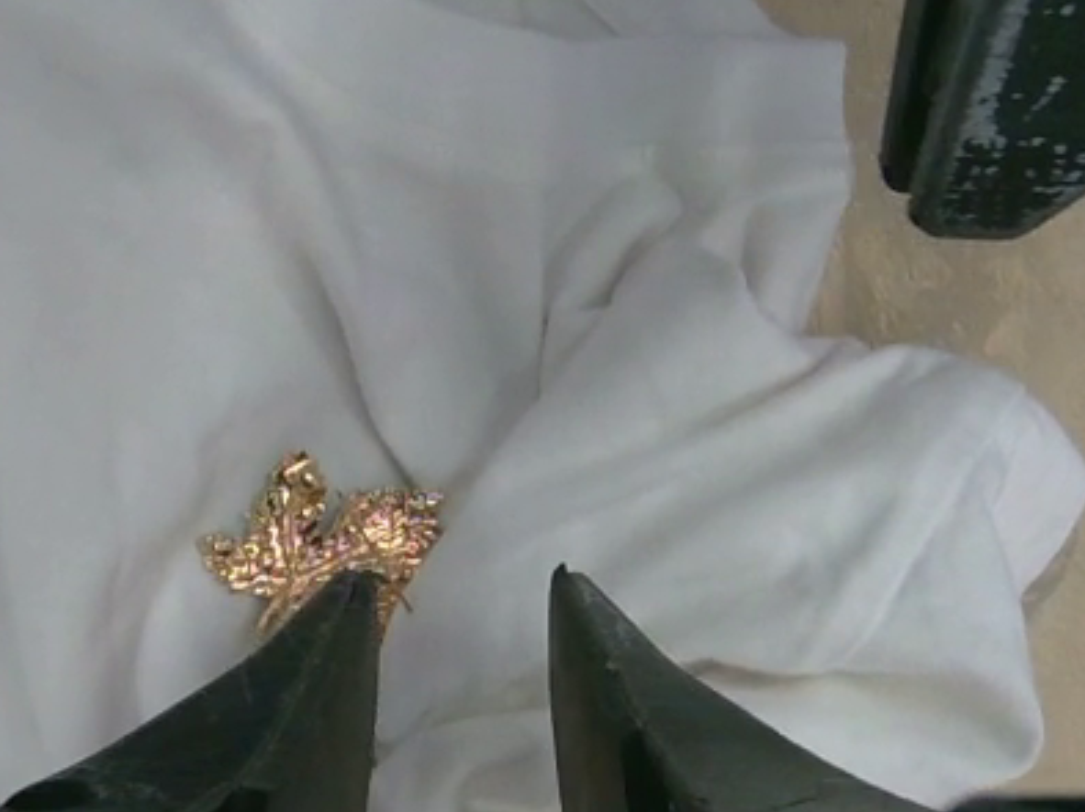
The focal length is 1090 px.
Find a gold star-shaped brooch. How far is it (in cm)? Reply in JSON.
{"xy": [384, 532], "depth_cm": 18.7}
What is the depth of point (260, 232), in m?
0.178
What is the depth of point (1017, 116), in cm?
10.2
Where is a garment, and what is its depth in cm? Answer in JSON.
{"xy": [59, 158], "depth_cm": 16.7}
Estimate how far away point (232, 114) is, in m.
0.174
